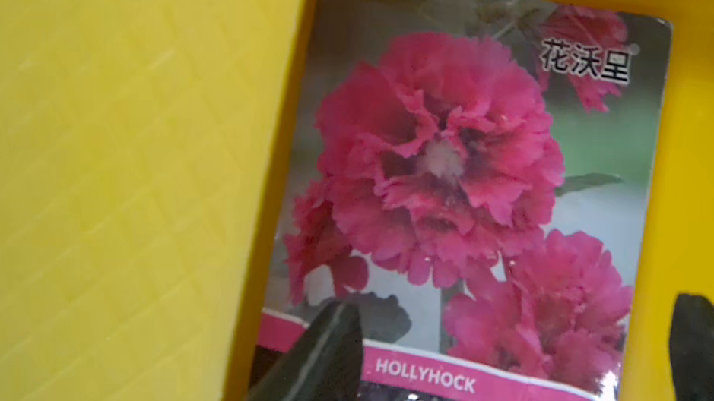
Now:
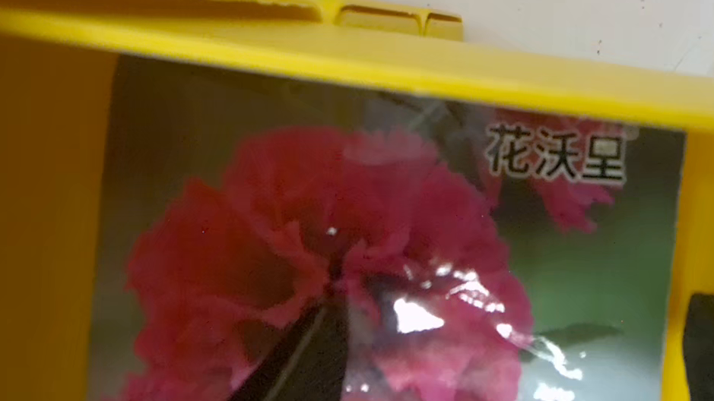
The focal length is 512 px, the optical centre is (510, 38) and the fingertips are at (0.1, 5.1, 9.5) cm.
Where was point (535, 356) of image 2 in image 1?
[565, 192]
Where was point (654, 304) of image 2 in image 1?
[643, 163]
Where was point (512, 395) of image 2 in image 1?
[548, 217]
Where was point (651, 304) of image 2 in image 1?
[641, 163]
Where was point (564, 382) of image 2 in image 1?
[582, 210]
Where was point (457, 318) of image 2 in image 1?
[516, 163]
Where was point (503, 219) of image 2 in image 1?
[549, 99]
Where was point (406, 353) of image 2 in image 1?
[482, 182]
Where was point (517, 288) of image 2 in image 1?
[556, 146]
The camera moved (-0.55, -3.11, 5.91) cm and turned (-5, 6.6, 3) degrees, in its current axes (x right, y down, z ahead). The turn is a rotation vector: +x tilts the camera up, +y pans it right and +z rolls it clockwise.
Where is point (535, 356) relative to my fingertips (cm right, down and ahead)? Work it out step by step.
Same point in image 1: (565, 192)
Lens distortion: small
Without the rotation = (565, 192) rotated by (5, -6.6, -3) degrees = (512, 142)
Parallax in y = 142 - 356 = -214 px
Pixels from centre = 142 - 38 = 104 px
Depth = (focal length * move down - pixels from centre * move ahead) / parallax = (512 * (-3.11) - 104 * 5.91) / (-214) = (-1592.32 - 614.64) / (-214) = -2206.96 / (-214) = 10.3 cm
Right of the camera: about 0.5 cm
Down from the camera: about 6.0 cm
From the fingertips = (right, down, depth) - fingertips = (0.5, 6.0, 10.3) - (0.1, 5.1, 9.5) = (0.4, 0.9, 0.8) cm
Would closing now pinch that exact spot? maybe
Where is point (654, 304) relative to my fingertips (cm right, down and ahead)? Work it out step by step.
Same point in image 1: (643, 163)
Lens distortion: small
Without the rotation = (643, 163) rotated by (5, -6.6, -3) degrees = (585, 109)
Parallax in y = 109 - 304 = -195 px
Pixels from centre = 109 - 38 = 71 px
Depth = (focal length * move down - pixels from centre * move ahead) / parallax = (512 * (-3.11) - 71 * 5.91) / (-195) = (-1592.32 - 419.61) / (-195) = -2011.93 / (-195) = 10.3 cm
Right of the camera: about 2.9 cm
Down from the camera: about 5.0 cm
From the fingertips = (right, down, depth) - fingertips = (2.9, 5.0, 10.3) - (0.1, 5.1, 9.5) = (2.8, -0.1, 0.8) cm
Would closing now pinch that exact spot? maybe
